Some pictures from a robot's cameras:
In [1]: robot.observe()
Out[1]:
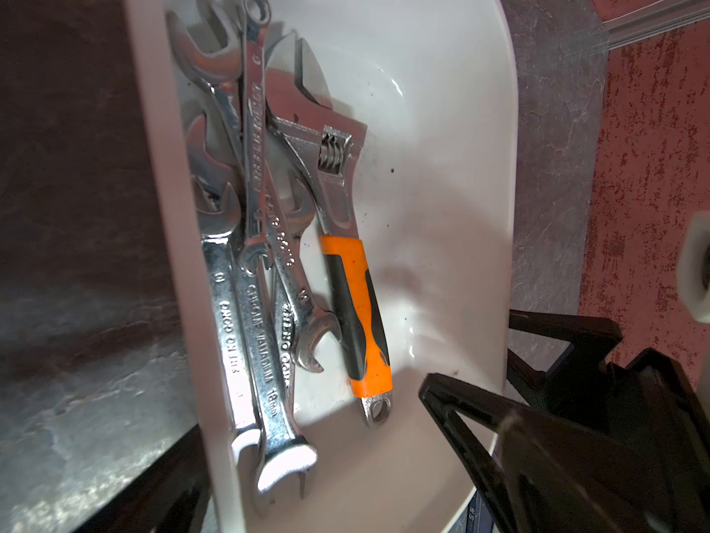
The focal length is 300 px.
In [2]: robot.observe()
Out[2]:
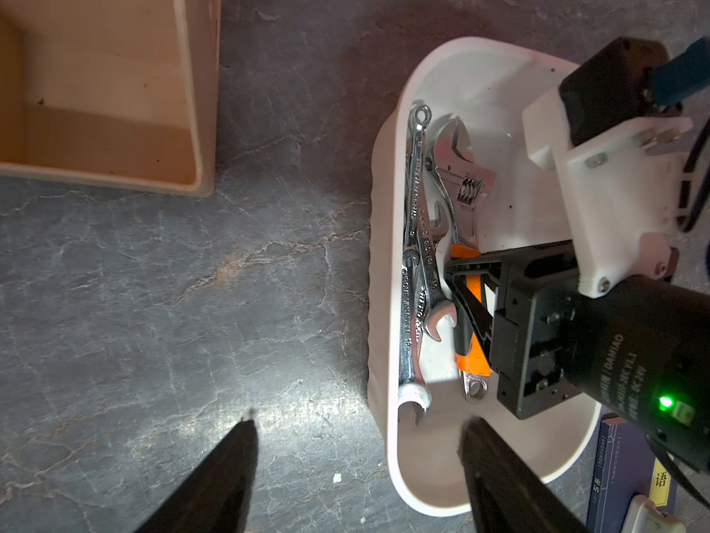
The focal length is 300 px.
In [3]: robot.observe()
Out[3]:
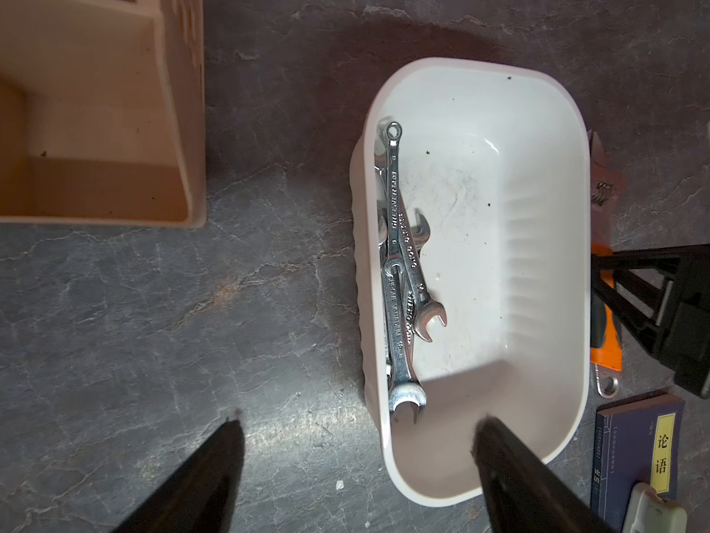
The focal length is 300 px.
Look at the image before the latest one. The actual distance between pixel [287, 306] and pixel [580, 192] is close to 17 centimetres.
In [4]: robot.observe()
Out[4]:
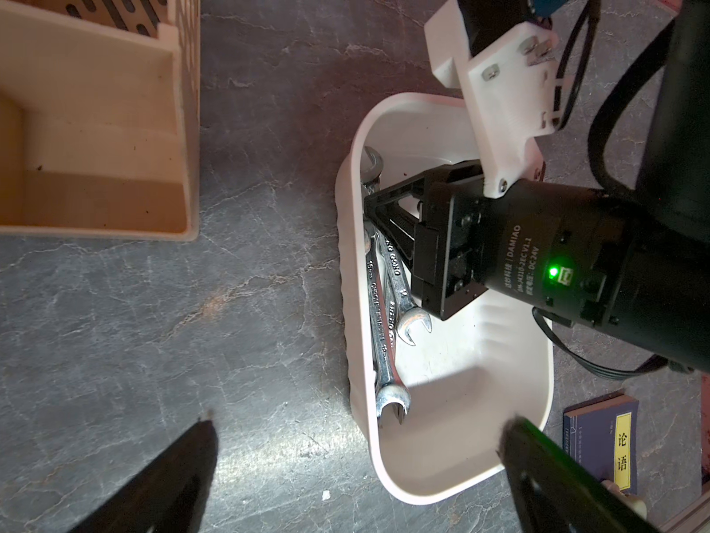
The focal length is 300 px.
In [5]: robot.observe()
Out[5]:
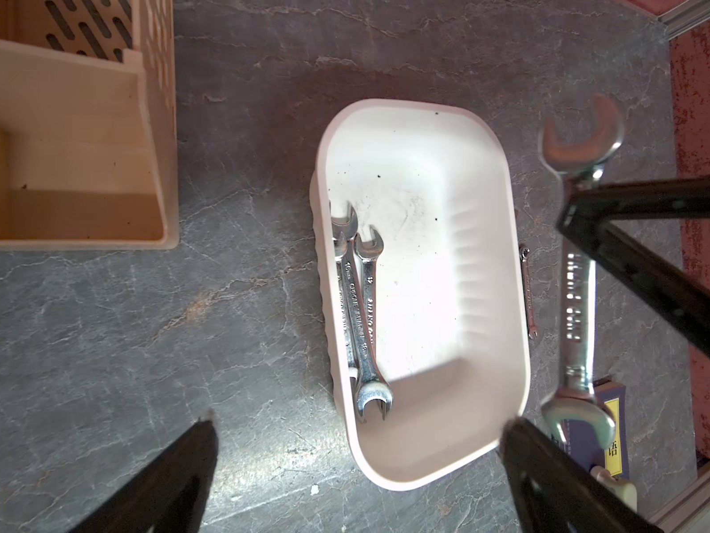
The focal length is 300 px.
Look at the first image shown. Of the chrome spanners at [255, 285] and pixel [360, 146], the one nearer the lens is the chrome spanners at [255, 285].
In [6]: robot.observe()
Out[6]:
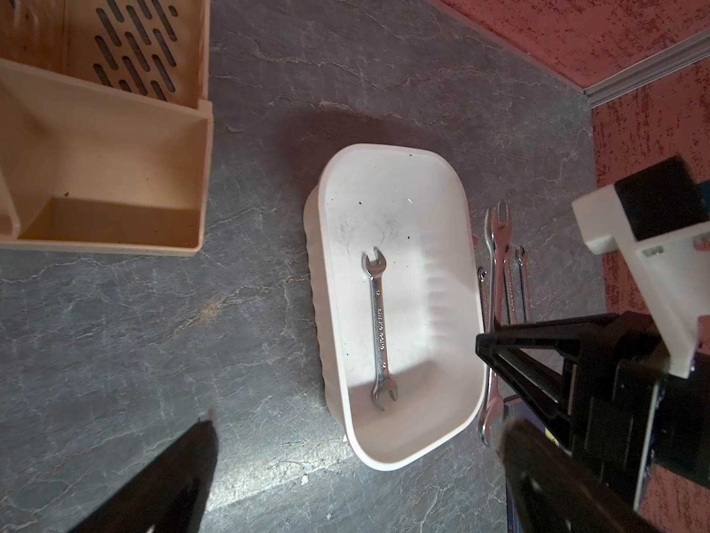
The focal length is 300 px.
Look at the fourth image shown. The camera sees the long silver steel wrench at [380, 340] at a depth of 24 centimetres.
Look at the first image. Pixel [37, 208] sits 9 centimetres from the camera.
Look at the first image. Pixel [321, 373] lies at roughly 17 centimetres from the camera.
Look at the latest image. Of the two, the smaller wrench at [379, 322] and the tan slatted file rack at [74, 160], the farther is the smaller wrench.
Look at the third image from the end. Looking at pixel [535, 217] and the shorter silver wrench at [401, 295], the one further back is the shorter silver wrench at [401, 295].
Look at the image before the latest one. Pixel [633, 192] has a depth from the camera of 11 centimetres.
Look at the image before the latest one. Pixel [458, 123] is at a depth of 23 centimetres.
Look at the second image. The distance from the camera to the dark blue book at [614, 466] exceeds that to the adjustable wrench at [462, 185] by 9 centimetres.
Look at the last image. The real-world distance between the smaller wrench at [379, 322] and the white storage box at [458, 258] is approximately 10 centimetres.
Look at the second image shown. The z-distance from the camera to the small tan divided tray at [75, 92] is 15 centimetres.
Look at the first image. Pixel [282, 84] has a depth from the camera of 13 centimetres.
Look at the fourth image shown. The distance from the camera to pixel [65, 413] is 17 centimetres.
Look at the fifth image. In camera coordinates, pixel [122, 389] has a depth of 20 centimetres.
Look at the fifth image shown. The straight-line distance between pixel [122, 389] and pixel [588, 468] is 49 centimetres.
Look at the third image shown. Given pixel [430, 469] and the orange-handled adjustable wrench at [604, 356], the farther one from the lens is the orange-handled adjustable wrench at [604, 356].
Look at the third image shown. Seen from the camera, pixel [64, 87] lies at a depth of 15 centimetres.
